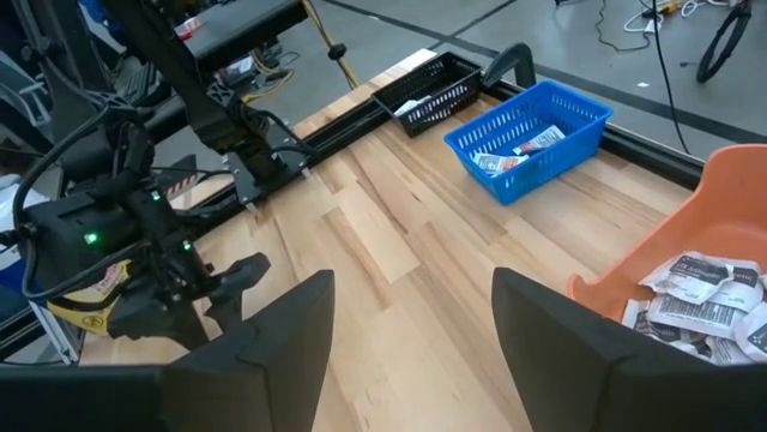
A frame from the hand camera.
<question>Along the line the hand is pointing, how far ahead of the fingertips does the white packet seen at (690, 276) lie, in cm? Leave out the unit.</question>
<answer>17.1</answer>
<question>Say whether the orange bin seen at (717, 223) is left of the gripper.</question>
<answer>Nope.</answer>
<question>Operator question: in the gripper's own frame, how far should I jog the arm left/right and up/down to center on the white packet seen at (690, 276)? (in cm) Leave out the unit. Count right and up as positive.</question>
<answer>(23.4, -9.3)</answer>
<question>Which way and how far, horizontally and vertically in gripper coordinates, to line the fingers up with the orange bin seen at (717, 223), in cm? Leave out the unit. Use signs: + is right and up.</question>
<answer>(27.9, -6.4)</answer>
